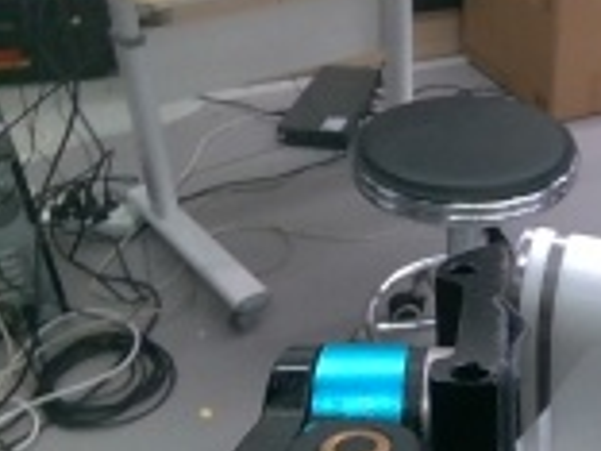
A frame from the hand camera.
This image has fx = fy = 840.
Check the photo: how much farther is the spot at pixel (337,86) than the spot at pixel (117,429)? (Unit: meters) 1.01 meters
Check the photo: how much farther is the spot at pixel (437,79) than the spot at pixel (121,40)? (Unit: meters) 0.91 meters
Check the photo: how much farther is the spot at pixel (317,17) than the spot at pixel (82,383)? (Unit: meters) 0.36 meters
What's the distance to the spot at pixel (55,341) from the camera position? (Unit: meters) 1.54 meters
